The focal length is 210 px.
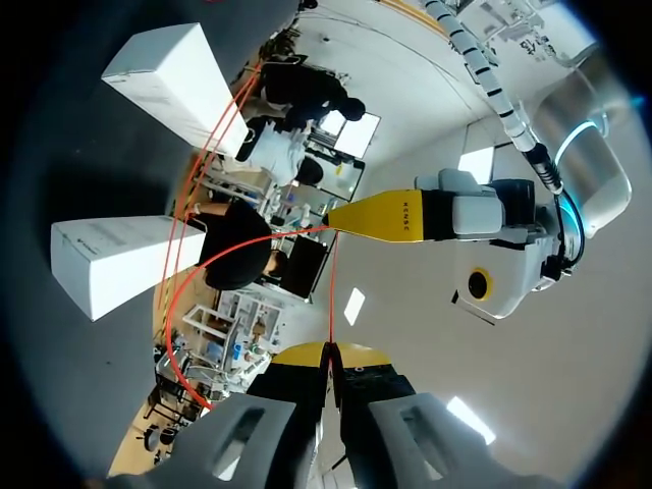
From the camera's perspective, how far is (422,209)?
100 millimetres

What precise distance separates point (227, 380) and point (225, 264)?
6.494 ft

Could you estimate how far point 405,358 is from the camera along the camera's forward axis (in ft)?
6.798

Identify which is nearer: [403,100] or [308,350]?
[308,350]

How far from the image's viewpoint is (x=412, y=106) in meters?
2.557

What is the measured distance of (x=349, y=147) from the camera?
222.1 cm

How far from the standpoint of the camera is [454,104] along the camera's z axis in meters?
2.034

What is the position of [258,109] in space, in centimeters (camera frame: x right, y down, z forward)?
(-70.3, -134.1, 166.2)

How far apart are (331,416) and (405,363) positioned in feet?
6.077

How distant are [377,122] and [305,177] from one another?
142.7 cm

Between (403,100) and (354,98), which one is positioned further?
(403,100)

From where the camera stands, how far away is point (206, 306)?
342.4 cm

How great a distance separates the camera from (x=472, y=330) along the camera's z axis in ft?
4.696

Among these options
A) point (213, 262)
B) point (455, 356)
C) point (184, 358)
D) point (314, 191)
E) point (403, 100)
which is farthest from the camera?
point (314, 191)

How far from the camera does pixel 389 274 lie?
3215 mm

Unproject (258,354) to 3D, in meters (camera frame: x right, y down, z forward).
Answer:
(-0.952, 1.364, 2.447)

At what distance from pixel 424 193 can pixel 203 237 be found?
14.91 inches

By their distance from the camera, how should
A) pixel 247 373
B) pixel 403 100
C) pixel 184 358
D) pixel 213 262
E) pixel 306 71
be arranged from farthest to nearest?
pixel 403 100, pixel 247 373, pixel 184 358, pixel 306 71, pixel 213 262

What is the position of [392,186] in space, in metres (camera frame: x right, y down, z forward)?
(1.332, -1.354, 4.414)

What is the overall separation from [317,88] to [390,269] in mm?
2690

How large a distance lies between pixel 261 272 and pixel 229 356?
7.381ft

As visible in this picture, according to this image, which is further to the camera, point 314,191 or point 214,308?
point 314,191

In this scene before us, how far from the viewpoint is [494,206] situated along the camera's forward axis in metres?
0.091
